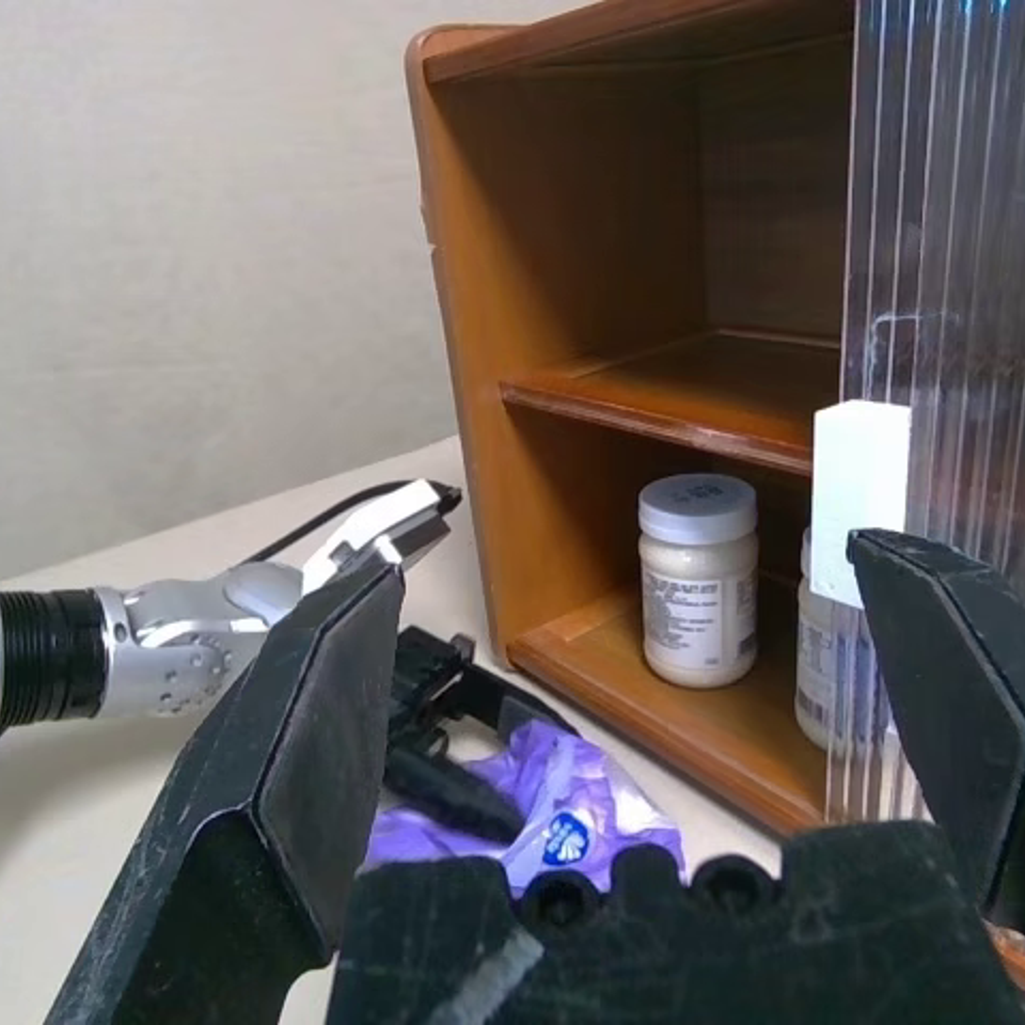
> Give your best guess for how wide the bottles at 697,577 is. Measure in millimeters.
approx. 53 mm
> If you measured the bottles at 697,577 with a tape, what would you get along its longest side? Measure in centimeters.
approx. 10 cm
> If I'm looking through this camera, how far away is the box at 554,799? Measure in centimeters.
approx. 30 cm
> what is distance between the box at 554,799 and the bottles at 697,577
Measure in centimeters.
approx. 12 cm
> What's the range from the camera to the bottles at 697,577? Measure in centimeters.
approx. 37 cm
